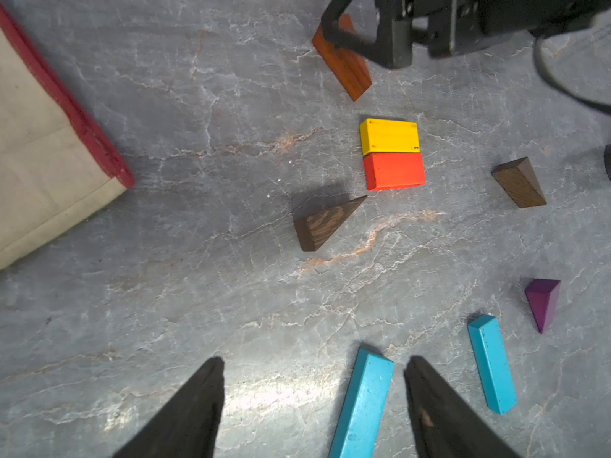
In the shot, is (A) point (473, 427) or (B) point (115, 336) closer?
(A) point (473, 427)

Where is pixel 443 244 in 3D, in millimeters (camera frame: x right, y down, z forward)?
(148, 15, 273)

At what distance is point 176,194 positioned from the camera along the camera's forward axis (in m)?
0.19

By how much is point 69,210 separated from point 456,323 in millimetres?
338

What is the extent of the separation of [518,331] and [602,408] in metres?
0.21

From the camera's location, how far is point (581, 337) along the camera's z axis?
1.148 feet

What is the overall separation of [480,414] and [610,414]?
27.0 centimetres

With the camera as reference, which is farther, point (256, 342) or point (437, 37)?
point (256, 342)

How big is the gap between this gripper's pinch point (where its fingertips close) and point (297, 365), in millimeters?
125

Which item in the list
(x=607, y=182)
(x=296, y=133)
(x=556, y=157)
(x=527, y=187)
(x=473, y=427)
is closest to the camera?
(x=473, y=427)

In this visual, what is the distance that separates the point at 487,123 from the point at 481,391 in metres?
0.29

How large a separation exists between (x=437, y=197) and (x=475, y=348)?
156 millimetres

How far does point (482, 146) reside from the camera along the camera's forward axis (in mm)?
308

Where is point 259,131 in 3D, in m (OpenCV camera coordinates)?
(-0.037, -0.076, 0.213)

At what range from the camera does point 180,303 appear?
7.25 inches

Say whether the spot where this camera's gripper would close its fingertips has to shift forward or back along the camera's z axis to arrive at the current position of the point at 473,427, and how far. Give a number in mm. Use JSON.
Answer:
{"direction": "back", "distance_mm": 33}

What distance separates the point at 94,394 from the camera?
16.4cm

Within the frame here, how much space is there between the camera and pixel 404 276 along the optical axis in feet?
0.83

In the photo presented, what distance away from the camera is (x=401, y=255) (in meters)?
0.25

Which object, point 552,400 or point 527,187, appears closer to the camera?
point 527,187

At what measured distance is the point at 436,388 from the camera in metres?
0.08

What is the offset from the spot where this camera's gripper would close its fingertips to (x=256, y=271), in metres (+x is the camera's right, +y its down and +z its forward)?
(-0.040, -0.018, 0.108)

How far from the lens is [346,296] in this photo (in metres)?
0.23

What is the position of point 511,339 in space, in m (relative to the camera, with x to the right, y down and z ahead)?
(0.242, 0.122, 0.299)

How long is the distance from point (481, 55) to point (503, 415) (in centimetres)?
40.4

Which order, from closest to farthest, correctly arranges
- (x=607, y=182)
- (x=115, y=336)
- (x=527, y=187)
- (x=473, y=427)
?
(x=473, y=427), (x=115, y=336), (x=527, y=187), (x=607, y=182)

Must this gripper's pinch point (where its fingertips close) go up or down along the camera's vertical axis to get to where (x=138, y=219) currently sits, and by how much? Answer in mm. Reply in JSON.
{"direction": "up", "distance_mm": 56}
